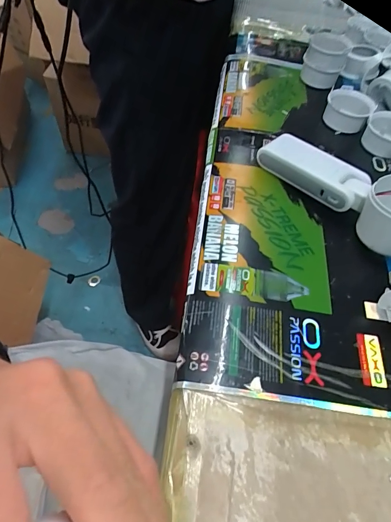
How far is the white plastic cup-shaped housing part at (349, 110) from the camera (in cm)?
41.0
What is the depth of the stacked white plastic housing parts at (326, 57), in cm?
45.3
